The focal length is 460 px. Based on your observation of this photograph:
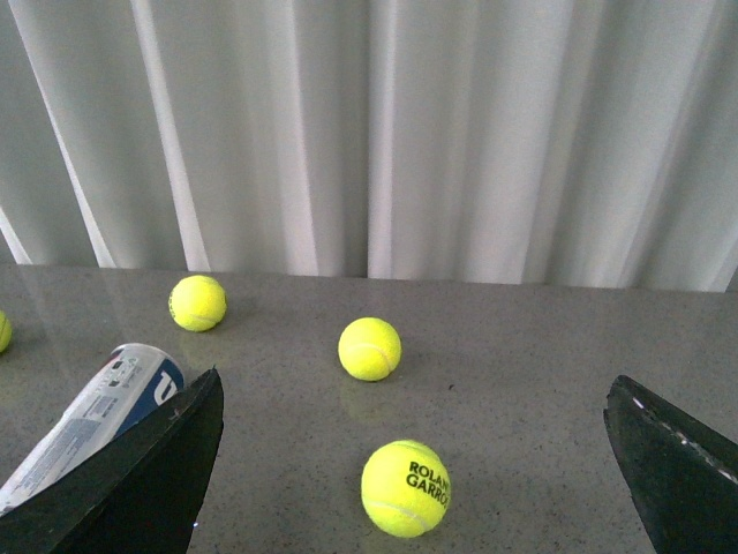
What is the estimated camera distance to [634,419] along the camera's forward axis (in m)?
0.089

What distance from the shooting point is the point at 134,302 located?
0.638 metres

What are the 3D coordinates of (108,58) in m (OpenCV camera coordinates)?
(-0.330, -0.284, 0.576)

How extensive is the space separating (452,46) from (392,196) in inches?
7.66

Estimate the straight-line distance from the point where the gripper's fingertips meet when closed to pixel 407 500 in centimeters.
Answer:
26.1

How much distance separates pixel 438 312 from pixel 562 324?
6.40 inches

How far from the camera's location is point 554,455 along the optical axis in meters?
0.421

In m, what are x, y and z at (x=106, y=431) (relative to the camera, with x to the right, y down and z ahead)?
(-0.208, 0.117, 0.360)

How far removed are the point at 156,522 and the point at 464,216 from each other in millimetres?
634

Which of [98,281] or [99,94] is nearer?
[99,94]

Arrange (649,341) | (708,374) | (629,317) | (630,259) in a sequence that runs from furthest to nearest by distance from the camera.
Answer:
1. (630,259)
2. (629,317)
3. (649,341)
4. (708,374)

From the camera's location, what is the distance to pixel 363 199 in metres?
0.666

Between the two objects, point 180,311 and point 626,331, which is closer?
point 180,311

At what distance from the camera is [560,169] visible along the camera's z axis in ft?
2.050

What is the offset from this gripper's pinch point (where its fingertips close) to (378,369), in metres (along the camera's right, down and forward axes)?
(0.002, 0.068, 0.378)

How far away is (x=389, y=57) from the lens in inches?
20.79

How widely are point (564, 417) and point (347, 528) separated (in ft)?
0.805

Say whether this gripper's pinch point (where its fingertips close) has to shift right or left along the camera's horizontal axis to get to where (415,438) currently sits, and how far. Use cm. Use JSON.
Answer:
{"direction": "right", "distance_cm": 3.6}

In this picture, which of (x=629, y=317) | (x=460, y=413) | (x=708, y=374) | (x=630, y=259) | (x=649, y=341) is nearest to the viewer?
(x=460, y=413)

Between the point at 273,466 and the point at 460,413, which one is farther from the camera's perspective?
the point at 460,413

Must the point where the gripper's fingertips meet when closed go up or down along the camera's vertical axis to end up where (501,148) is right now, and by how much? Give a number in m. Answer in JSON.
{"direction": "up", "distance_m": 0.197}

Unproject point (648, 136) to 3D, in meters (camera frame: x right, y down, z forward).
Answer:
(0.348, -0.182, 0.567)

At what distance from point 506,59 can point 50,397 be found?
63.5cm

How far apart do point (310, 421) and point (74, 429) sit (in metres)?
0.200

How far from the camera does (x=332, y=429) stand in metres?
0.445

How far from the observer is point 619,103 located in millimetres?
569

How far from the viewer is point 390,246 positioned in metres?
0.665
